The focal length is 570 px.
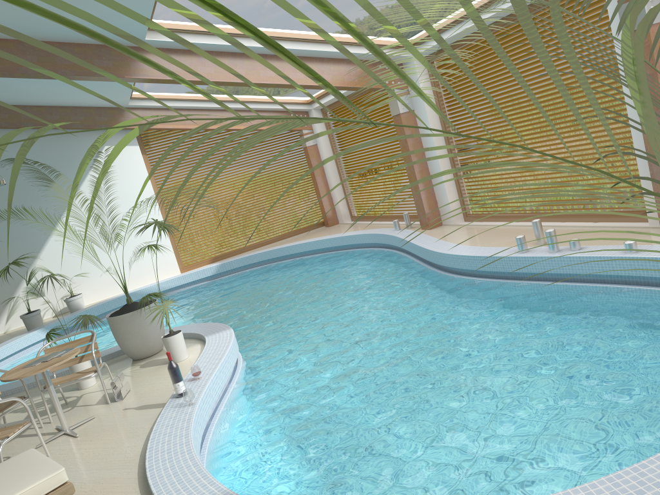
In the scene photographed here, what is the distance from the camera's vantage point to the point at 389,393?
491 cm

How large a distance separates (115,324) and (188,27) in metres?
4.40

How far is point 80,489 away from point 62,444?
114 centimetres

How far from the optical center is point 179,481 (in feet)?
12.2

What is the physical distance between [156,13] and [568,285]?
1935 centimetres

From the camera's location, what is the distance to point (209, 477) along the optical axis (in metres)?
3.64

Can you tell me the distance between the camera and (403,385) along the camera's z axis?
5001 millimetres

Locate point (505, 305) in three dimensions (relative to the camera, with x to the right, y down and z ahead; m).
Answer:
(1.92, 0.64, 6.25)

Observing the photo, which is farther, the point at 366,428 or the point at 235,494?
the point at 366,428

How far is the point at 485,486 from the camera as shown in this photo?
3337 millimetres

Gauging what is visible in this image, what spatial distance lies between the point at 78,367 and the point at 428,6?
20.4ft

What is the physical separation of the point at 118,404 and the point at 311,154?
1014 centimetres

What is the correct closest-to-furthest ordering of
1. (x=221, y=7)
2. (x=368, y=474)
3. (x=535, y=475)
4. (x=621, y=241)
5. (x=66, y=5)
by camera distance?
(x=66, y=5), (x=221, y=7), (x=535, y=475), (x=368, y=474), (x=621, y=241)

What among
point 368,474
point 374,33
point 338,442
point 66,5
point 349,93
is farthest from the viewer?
point 374,33

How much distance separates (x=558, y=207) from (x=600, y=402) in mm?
13826

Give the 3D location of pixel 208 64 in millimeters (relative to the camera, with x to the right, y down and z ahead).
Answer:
(-1908, -2870, 8978)

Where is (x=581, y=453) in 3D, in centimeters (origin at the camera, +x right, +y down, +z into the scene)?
(149, 122, 339)

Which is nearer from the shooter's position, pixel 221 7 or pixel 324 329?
pixel 221 7

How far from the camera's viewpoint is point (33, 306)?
12959mm

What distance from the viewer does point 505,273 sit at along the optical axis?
23.6 ft

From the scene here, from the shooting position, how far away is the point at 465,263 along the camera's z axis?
7.65 metres

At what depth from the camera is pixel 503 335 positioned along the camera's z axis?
5.46m
